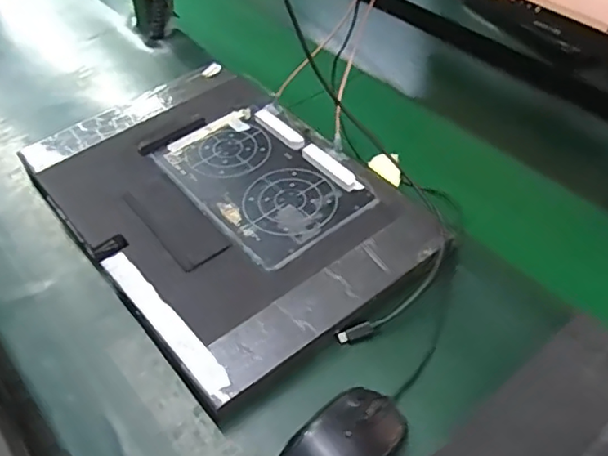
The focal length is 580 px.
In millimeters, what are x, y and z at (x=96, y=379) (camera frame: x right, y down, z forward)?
(-166, 121, 463)

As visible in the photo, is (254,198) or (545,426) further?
(254,198)

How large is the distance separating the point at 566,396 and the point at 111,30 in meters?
0.733

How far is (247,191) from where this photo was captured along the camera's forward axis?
0.560m

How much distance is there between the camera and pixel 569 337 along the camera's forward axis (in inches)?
17.48

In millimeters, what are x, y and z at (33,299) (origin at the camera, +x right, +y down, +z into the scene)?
(-241, 64, 517)

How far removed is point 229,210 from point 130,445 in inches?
8.56

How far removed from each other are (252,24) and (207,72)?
87.4 centimetres

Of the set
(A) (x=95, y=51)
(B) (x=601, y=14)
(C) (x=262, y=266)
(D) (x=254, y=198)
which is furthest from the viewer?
(A) (x=95, y=51)

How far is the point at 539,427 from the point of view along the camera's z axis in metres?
0.403

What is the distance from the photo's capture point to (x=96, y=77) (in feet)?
2.460

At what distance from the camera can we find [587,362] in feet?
1.415

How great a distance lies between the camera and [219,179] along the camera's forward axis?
0.573 meters

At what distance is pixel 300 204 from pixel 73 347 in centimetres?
23.2

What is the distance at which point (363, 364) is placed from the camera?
1.551 feet

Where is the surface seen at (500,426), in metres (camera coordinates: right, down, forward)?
(0.136, 0.137, 0.400)

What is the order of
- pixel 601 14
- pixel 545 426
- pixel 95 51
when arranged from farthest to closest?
pixel 95 51 > pixel 601 14 > pixel 545 426

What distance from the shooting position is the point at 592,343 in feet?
1.442

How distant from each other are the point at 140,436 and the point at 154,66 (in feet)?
1.678

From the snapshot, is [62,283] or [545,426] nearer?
[545,426]

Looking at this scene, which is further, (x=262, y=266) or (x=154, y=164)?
(x=154, y=164)

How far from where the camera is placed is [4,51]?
786mm

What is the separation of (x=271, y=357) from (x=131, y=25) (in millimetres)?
577
